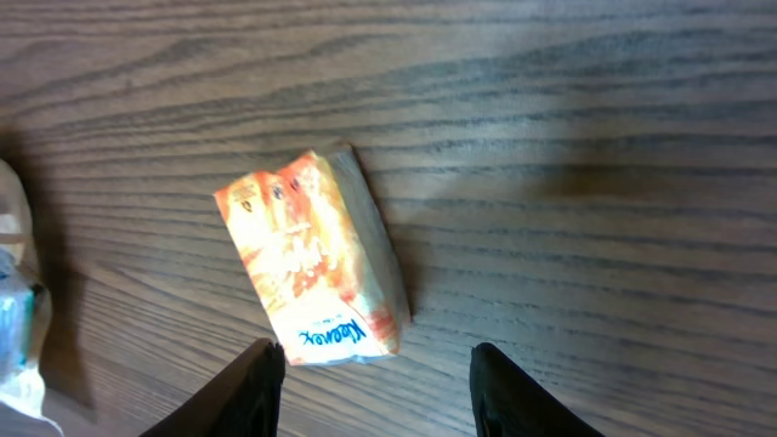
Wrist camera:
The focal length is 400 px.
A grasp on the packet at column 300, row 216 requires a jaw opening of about 2.0 inches.
